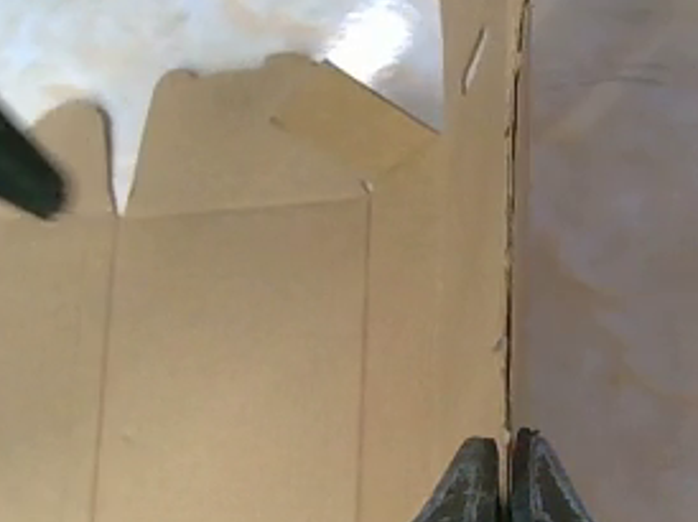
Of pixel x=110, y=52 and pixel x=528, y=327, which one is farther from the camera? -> Pixel x=110, y=52
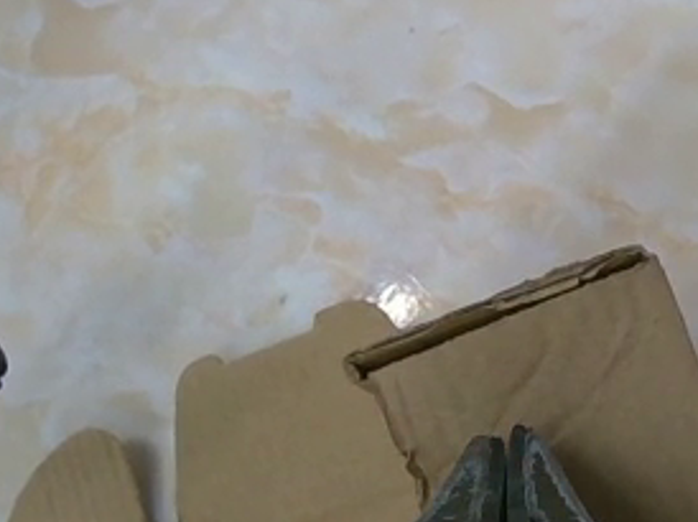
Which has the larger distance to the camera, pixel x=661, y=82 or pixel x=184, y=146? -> Pixel x=184, y=146
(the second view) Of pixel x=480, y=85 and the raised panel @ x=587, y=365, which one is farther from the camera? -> Pixel x=480, y=85
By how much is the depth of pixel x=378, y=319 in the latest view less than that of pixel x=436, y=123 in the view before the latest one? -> 2.1 inches
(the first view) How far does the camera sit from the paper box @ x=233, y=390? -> Approximately 12.9 inches
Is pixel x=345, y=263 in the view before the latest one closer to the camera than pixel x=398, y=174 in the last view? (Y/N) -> N
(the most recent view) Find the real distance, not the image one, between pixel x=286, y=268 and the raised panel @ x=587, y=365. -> Approximately 5.5 inches
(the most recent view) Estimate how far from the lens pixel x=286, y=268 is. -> Approximately 10.9 inches
